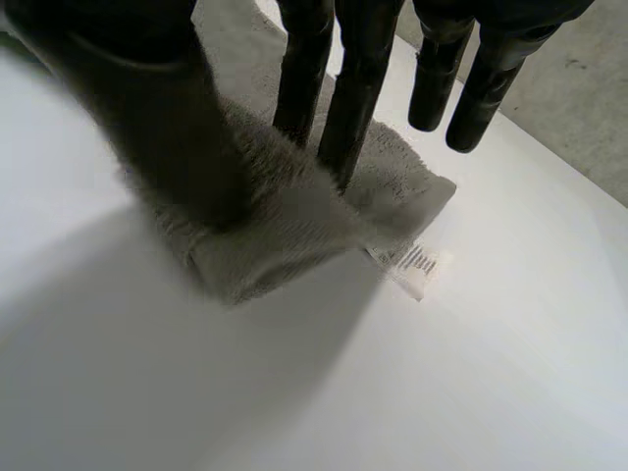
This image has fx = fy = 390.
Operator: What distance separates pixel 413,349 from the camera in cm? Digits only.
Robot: 20.0
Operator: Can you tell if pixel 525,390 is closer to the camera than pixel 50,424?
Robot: no
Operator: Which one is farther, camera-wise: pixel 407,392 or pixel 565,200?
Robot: pixel 565,200
